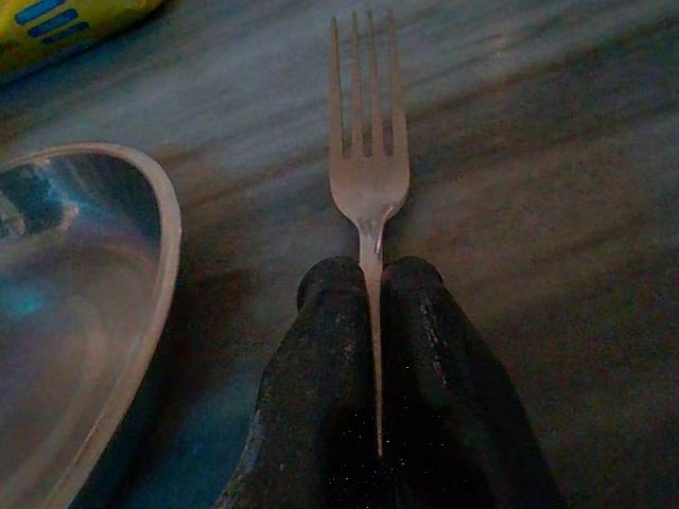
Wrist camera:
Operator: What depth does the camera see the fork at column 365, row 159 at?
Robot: 13.1 centimetres
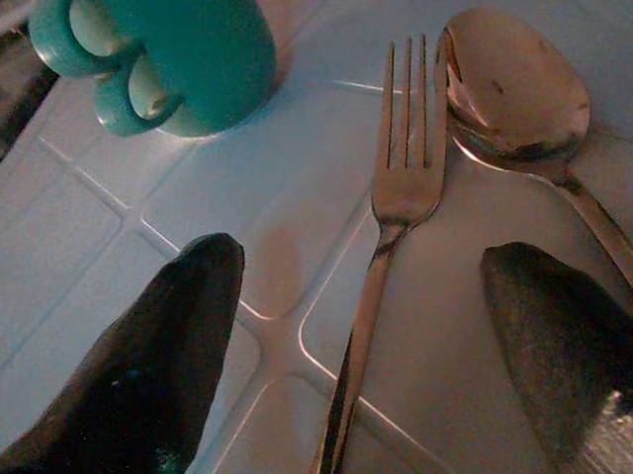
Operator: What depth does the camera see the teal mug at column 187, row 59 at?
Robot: 15.6 centimetres
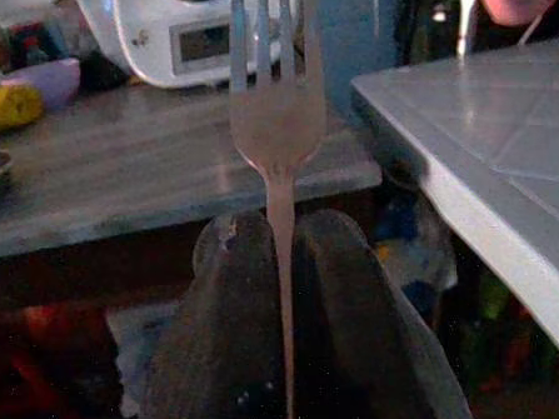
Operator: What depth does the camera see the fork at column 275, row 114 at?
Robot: 11.9 centimetres
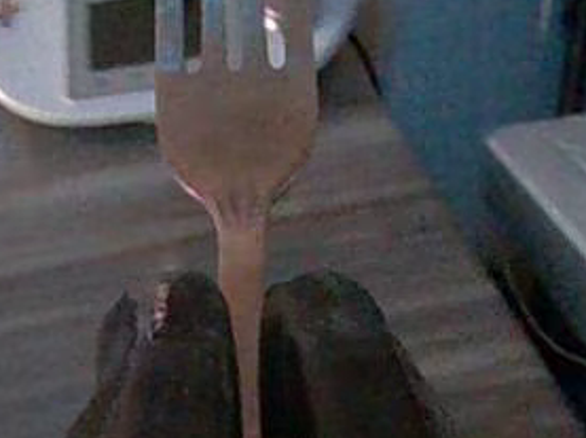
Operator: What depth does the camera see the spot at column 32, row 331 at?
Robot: 33.0 centimetres
